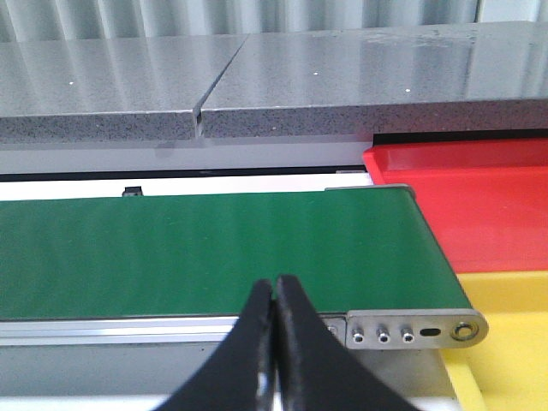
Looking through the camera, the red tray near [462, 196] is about 0.49 m away.
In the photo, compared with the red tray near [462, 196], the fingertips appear lower.
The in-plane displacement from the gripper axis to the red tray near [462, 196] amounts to 0.22 m right and 0.10 m down.
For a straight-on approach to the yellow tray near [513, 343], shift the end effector 0.17 m right and 0.14 m down.
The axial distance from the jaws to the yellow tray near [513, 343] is 0.15 m.
